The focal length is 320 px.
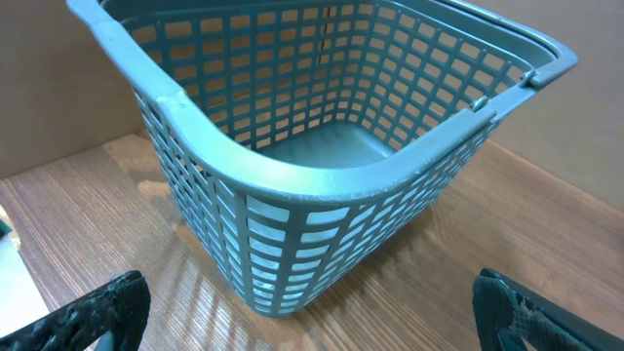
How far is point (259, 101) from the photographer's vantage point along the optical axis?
450 millimetres

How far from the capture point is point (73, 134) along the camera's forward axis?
472 millimetres

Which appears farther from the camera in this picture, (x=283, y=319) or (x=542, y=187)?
(x=542, y=187)

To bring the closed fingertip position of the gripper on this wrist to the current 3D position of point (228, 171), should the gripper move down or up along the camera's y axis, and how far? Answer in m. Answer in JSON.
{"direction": "up", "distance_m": 0.036}

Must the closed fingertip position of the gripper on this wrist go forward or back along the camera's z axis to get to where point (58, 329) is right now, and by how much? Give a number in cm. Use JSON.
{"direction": "back", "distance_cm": 3.1}

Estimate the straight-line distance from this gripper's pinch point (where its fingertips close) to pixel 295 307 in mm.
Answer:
250

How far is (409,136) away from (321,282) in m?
0.334

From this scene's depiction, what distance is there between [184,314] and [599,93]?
2.486 ft

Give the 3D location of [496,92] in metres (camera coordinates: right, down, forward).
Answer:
(0.241, -0.110, 0.412)

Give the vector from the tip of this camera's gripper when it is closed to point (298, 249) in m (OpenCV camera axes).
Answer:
(-0.008, 0.012, 0.105)

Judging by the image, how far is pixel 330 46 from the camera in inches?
18.93

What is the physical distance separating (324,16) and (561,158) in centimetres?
57.3

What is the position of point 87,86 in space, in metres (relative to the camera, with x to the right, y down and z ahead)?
(-0.321, -0.128, 0.446)

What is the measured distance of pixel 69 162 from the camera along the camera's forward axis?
0.478 meters

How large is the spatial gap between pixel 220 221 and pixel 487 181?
563 millimetres

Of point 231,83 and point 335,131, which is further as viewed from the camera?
point 335,131

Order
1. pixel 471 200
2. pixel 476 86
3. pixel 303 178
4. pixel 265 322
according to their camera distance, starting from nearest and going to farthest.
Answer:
pixel 303 178 < pixel 265 322 < pixel 476 86 < pixel 471 200

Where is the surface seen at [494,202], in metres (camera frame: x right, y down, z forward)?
(0.331, 0.048, 0.572)

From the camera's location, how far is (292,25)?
16.14 inches

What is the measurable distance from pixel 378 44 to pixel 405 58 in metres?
0.052

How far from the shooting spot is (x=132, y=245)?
0.399 metres

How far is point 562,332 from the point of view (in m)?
0.063

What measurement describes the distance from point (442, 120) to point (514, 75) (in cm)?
11.4

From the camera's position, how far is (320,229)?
0.606ft

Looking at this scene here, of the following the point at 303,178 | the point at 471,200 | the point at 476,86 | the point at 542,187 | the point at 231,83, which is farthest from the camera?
the point at 542,187

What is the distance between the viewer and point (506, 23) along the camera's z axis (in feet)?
1.260

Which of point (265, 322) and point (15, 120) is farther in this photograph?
point (15, 120)
